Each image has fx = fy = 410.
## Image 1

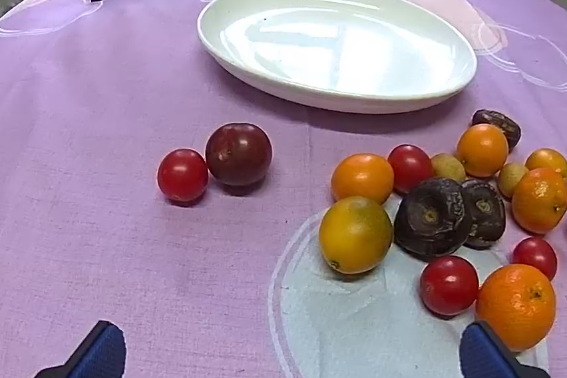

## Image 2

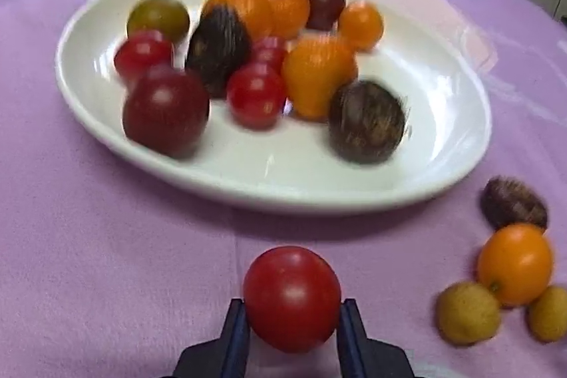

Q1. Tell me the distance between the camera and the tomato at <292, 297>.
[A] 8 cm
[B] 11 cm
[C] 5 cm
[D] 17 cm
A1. [B] 11 cm

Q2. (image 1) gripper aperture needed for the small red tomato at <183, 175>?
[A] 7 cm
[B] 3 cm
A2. [B] 3 cm

